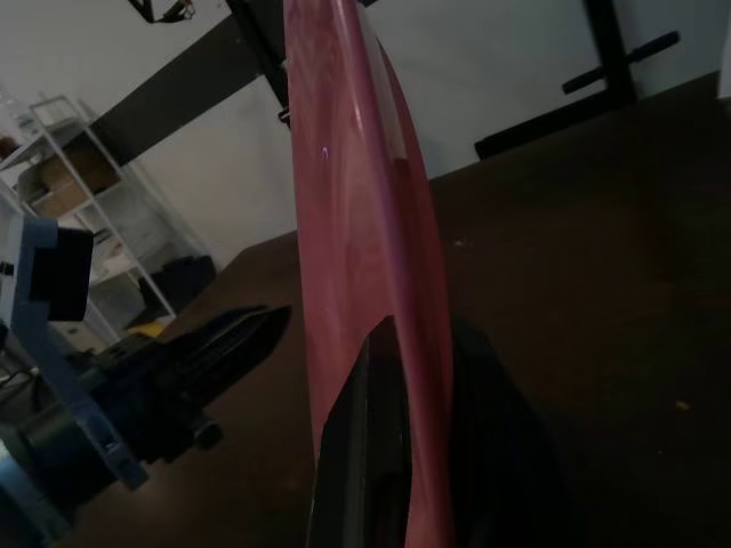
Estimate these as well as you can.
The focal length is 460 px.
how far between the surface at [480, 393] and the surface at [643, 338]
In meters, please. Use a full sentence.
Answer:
The segment joining the surface at [480, 393] and the surface at [643, 338] has a length of 0.240 m.
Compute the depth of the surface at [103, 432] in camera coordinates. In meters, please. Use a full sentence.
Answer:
In this image, the depth of the surface at [103, 432] is roughly 0.198 m.
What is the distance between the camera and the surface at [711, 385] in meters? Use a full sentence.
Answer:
Looking through the camera, the surface at [711, 385] is about 0.228 m away.
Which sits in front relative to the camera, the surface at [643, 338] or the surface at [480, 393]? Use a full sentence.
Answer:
In the comparison between the surface at [643, 338] and the surface at [480, 393], the closer to the camera is the surface at [480, 393].
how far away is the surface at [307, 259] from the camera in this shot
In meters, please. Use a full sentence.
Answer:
The camera sees the surface at [307, 259] at a depth of 0.202 m.
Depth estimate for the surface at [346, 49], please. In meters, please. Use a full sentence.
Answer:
The z-distance from the camera to the surface at [346, 49] is 0.074 m.
